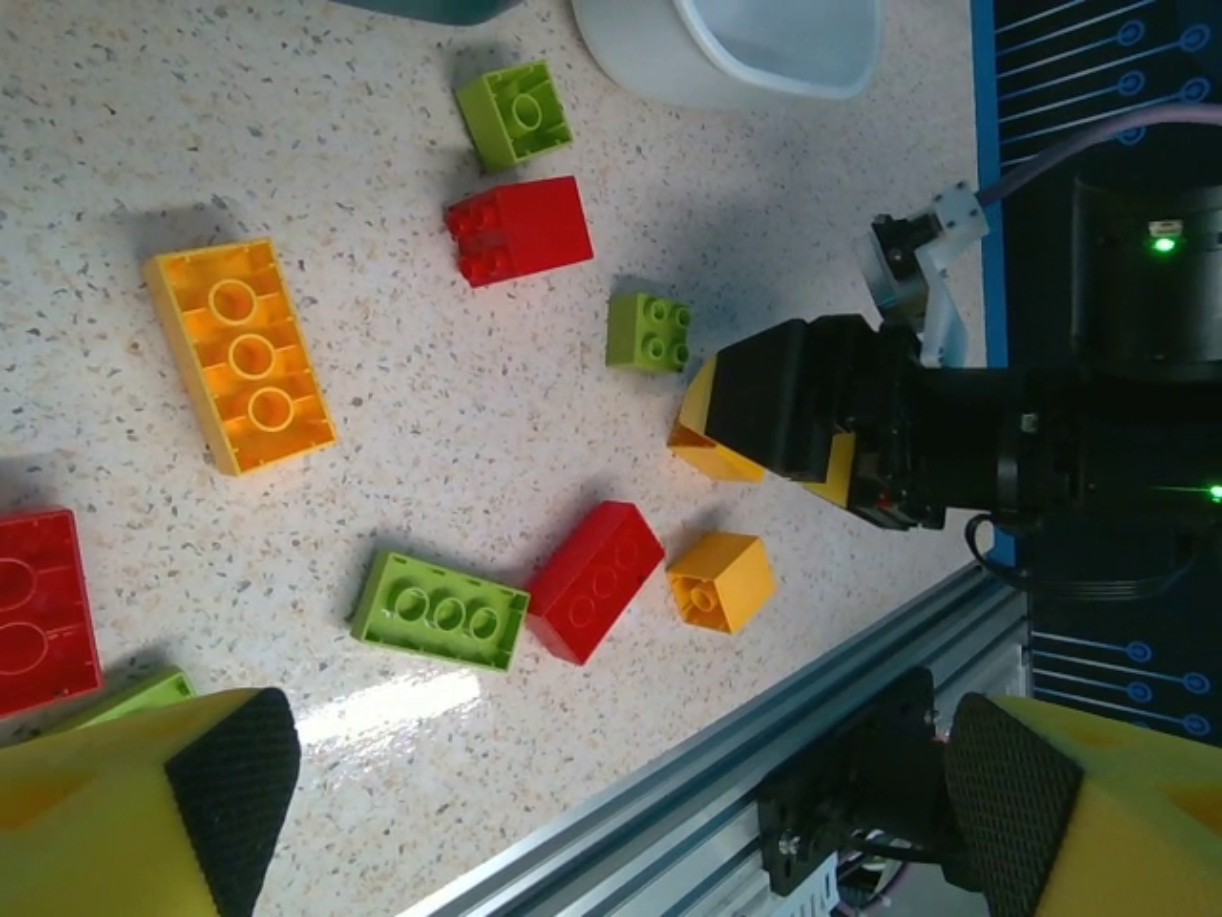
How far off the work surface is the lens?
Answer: around 10 inches
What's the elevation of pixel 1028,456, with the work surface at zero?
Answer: around 6 inches
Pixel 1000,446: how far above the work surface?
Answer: around 6 inches
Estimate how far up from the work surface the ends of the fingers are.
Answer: around 7 inches
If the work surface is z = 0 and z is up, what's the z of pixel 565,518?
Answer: around 0 inches
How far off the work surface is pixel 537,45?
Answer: around 0 inches
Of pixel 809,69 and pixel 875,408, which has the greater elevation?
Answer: pixel 875,408
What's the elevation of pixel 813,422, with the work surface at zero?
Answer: around 4 inches
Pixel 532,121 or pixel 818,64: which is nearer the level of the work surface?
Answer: pixel 532,121
